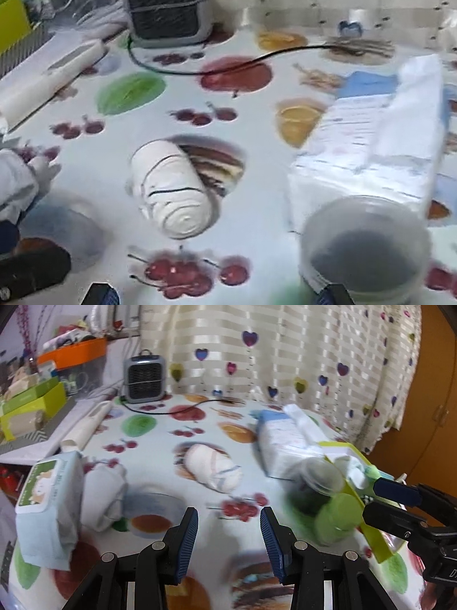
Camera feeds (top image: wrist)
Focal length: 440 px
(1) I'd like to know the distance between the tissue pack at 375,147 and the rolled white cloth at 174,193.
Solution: ~13.0 cm
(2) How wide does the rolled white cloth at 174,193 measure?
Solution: ~4.7 cm
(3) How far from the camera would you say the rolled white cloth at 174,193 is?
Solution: ~28.7 cm
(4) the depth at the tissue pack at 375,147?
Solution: ~23.8 cm
